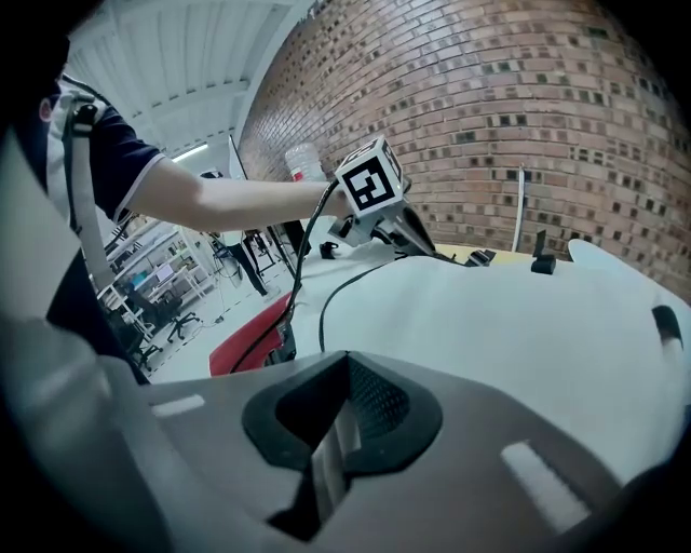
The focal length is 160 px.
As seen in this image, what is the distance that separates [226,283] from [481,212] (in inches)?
147.34

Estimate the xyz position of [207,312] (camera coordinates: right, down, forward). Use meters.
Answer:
(-2.262, 0.653, 2.070)

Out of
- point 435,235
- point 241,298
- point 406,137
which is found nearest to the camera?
point 406,137

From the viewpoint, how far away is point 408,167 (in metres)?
0.81

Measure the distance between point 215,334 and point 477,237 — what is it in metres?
2.68

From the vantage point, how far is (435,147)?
64.6cm

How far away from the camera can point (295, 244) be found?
5.511 ft

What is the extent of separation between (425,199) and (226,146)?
4.21 m

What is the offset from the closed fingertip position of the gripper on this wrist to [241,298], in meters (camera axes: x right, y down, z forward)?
(-1.576, 0.340, 1.994)

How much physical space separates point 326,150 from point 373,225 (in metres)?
1.32

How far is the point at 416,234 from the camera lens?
0.772 ft

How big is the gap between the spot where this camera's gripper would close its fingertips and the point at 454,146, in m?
0.95

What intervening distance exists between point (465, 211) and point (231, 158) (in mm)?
2115

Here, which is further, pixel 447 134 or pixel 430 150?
pixel 430 150

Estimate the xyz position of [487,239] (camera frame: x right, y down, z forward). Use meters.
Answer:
(0.735, -0.174, 0.717)

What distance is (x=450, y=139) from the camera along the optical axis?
574 mm

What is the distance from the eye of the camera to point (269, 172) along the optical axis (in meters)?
2.02

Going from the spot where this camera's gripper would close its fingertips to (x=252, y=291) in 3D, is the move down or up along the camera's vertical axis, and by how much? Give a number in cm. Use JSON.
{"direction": "down", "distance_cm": 23.3}

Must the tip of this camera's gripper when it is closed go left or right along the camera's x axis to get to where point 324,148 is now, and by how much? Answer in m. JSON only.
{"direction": "left", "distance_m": 0.205}

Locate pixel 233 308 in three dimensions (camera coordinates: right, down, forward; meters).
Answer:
(-1.598, 0.505, 1.935)

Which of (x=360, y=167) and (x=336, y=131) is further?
(x=336, y=131)

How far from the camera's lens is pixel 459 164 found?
0.62 metres

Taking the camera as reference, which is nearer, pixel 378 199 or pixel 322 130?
pixel 378 199

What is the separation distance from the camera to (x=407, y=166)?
2.674 ft

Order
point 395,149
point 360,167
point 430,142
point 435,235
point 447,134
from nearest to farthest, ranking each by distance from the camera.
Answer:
point 360,167
point 447,134
point 430,142
point 395,149
point 435,235

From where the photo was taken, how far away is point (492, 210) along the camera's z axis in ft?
2.04

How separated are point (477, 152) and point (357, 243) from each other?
0.79 metres
